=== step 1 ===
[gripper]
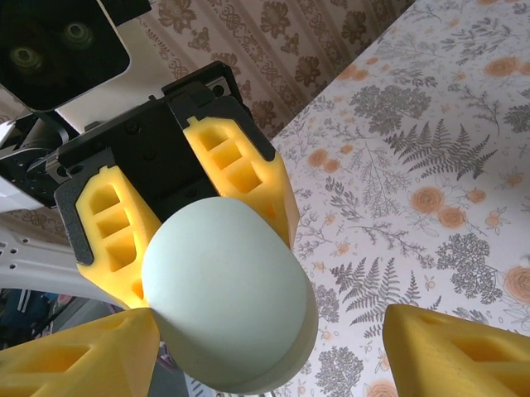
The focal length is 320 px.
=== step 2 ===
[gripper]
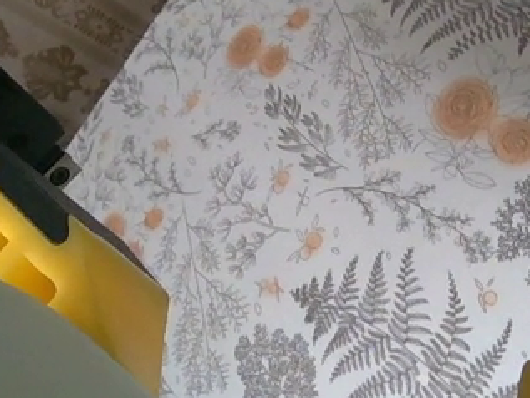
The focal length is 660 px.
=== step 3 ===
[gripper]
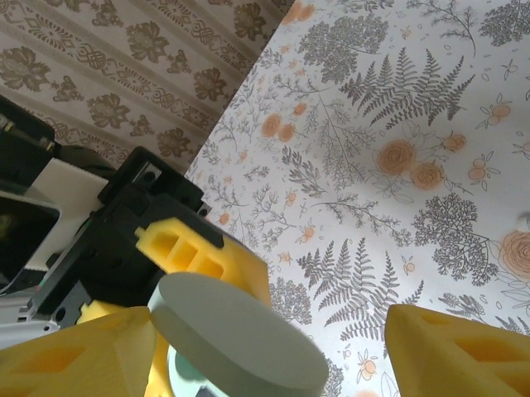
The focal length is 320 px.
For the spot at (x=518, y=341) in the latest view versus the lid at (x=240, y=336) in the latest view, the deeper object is the lid at (x=240, y=336) in the latest view.
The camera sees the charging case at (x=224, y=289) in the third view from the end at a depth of 8.1cm.
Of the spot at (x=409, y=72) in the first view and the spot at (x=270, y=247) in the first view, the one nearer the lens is the spot at (x=270, y=247) in the first view.
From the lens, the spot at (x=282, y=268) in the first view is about 8.2cm away.
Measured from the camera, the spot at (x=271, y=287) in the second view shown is 45.2cm away.
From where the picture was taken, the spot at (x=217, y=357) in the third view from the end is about 7.7cm away.
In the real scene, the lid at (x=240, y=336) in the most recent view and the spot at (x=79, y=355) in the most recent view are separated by 4.1cm, point to point.
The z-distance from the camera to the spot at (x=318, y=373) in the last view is 9.4cm.
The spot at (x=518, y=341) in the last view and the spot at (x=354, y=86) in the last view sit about 39.2cm from each other.
